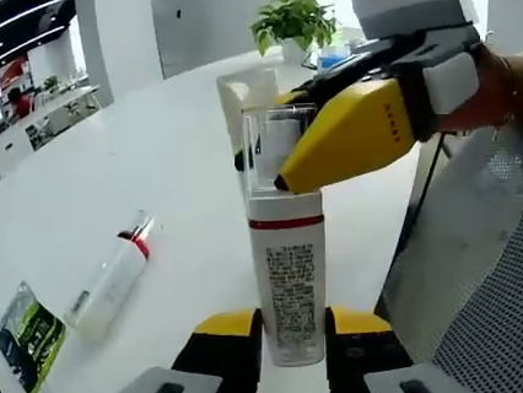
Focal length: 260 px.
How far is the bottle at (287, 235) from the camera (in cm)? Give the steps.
Physical size ≈ 2.6 cm
Edges: (250, 238), (324, 233)
Apparent size = √((324 − 250)² + (238 − 233)²) = 74 px
Distance from the camera = focal length × physical size / apparent size = 260 × 2.6 / 74 = 9.1 cm
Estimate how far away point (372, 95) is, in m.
0.07
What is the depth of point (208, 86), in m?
0.87
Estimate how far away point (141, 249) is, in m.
0.25
